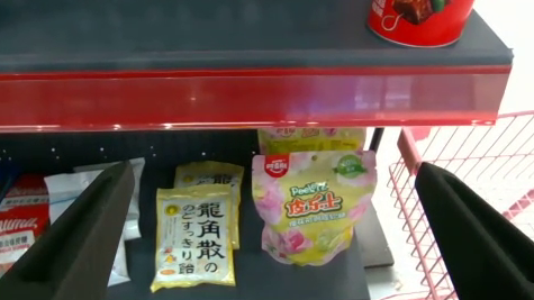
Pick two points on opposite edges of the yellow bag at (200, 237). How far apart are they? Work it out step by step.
Physical size ≈ 12.6 cm
Edges: (157, 239), (230, 236)
Size in the image = √((230 - 157)² + (239 - 236)²) = 73 px
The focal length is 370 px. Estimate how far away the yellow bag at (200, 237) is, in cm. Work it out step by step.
Distance = focal length · physical size / size in the image = 370 · 12.6 / 73 = 63.9 cm
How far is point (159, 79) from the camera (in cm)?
24.4
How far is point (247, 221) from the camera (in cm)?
69.8
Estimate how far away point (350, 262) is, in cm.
65.8
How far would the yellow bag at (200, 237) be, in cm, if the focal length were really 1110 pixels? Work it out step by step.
Distance = focal length · physical size / size in the image = 1110 · 12.6 / 73 = 191.6 cm
